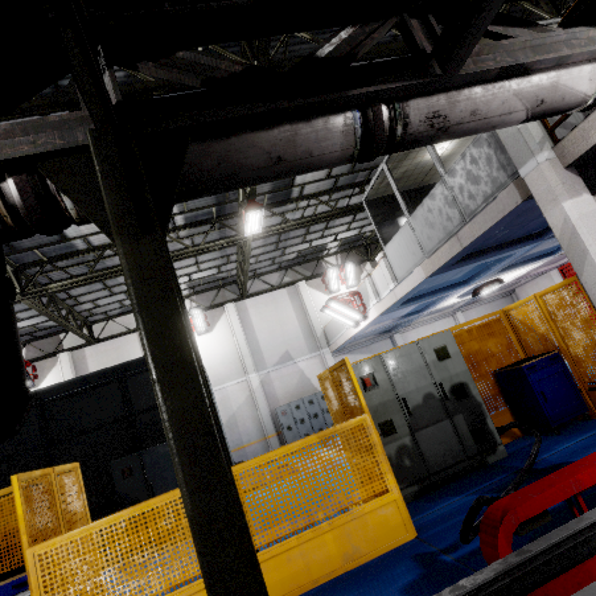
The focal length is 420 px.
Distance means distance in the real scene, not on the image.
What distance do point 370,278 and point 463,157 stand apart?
6.59m

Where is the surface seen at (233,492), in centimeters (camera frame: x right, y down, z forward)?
(-24, 73, 162)

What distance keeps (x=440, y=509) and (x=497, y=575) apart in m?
2.92

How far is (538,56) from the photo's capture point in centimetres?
272

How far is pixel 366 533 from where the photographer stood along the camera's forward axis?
16.4 feet

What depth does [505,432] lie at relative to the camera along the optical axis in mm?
7656

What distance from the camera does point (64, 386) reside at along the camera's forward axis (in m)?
11.0

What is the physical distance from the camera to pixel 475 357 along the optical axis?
8.01 metres

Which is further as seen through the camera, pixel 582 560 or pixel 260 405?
pixel 260 405

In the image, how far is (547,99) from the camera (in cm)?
298

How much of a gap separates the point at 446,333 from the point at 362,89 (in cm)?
564

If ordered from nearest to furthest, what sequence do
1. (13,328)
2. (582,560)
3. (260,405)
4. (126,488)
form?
1. (13,328)
2. (582,560)
3. (126,488)
4. (260,405)

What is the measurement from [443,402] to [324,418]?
1441 cm

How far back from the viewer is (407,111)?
2656 millimetres

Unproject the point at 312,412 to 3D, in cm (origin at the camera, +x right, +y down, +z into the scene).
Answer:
(73, 556, 2070)

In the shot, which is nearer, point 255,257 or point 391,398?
point 391,398

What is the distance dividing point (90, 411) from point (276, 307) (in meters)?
12.6

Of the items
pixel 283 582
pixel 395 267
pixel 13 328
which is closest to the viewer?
pixel 13 328

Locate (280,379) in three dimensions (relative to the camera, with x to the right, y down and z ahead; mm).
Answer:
(-851, 4121, 21562)

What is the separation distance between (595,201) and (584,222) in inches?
36.5

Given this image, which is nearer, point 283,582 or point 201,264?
point 283,582

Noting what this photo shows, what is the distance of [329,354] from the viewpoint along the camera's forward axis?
72.4ft

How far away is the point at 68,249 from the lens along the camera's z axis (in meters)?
14.0
